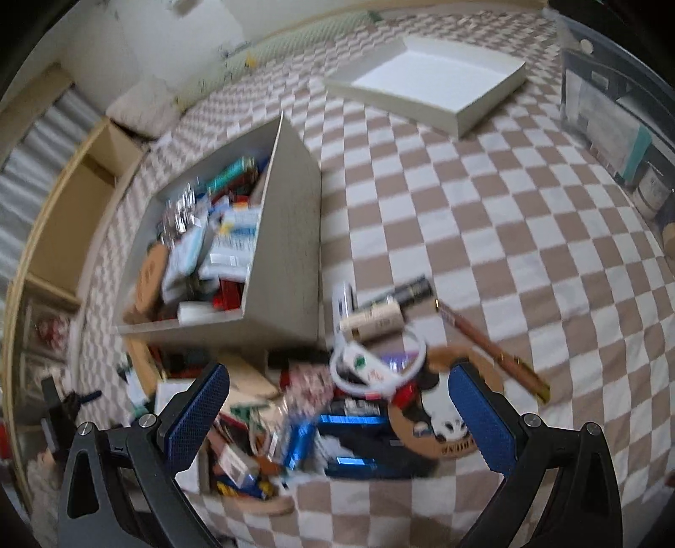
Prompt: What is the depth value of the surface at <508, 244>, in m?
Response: Close to 0.225 meters.

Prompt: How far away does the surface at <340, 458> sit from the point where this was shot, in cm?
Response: 20.7 centimeters from the camera.

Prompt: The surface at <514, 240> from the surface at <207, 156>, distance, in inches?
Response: Estimated: 16.7 inches.

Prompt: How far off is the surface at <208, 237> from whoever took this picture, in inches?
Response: Roughly 9.9 inches.

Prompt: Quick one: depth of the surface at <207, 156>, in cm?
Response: I'd estimate 32.4 centimeters.

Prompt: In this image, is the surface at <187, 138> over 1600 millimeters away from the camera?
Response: no

